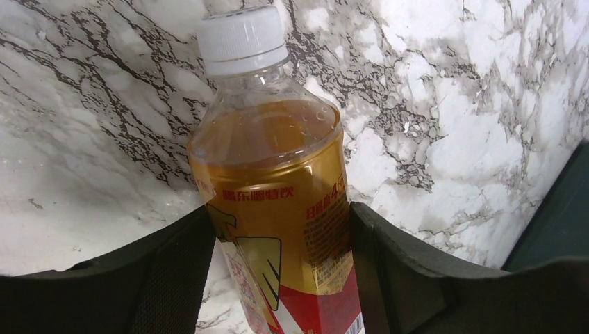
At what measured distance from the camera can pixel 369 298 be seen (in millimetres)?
110

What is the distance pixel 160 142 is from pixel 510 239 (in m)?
0.547

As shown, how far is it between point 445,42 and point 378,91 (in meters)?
0.066

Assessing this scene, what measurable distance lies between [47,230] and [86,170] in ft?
0.106

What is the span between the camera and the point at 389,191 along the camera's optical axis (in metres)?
0.251

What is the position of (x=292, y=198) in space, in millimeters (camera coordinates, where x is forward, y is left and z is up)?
(108, 2, -10)

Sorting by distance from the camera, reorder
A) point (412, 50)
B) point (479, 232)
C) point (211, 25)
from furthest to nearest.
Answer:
1. point (479, 232)
2. point (412, 50)
3. point (211, 25)

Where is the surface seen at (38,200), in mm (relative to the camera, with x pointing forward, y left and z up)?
(125, 109, -12)

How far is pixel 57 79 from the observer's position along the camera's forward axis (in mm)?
112

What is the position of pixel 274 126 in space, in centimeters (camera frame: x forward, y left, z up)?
(10.6, 0.8, 1.5)

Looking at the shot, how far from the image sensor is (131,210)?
0.147m

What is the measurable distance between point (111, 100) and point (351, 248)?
0.405ft

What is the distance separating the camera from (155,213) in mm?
154

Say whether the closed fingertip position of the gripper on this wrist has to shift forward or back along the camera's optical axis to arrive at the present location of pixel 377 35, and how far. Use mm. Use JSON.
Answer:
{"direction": "forward", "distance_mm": 29}

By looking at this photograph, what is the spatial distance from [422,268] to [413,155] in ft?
0.631

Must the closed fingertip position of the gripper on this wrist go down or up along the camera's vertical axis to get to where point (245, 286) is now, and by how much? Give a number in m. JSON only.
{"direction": "down", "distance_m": 0.034}

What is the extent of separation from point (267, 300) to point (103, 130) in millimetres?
102

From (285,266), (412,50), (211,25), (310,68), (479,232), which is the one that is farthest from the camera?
(479,232)

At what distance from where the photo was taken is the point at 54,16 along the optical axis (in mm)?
104

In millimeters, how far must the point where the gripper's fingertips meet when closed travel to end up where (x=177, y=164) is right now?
57

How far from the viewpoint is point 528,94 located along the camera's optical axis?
305 millimetres

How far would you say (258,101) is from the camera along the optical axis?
0.362 ft

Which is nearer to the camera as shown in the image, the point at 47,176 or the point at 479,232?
the point at 47,176

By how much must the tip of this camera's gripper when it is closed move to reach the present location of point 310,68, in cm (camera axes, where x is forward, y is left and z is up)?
(1.5, -1.4, 7.4)

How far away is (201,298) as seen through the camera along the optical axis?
11.6 cm

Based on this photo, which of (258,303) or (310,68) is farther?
(310,68)

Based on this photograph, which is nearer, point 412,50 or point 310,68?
point 310,68
